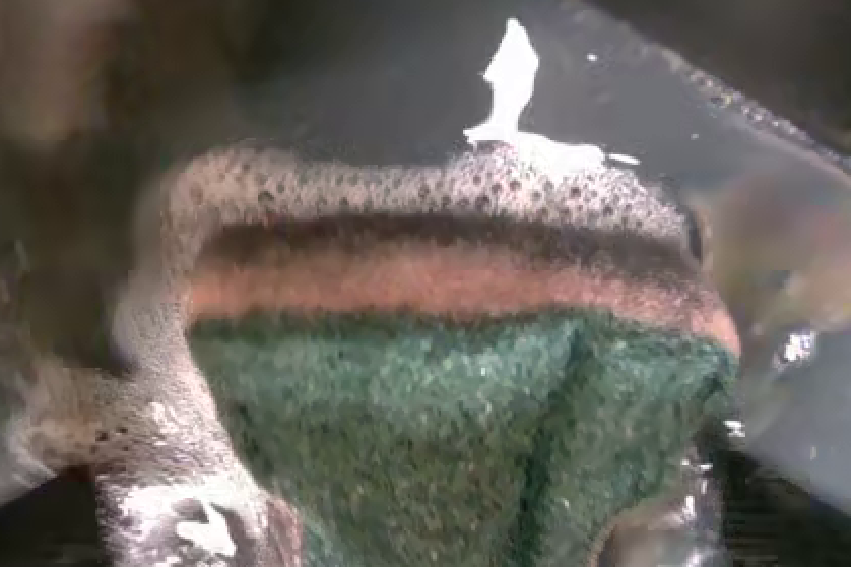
Prompt: What movement along the gripper's own three axes takes its tips to the wet foamy sponge near (x=451, y=411)?
Response: Travel 4 mm right, 26 mm up and 16 mm back.

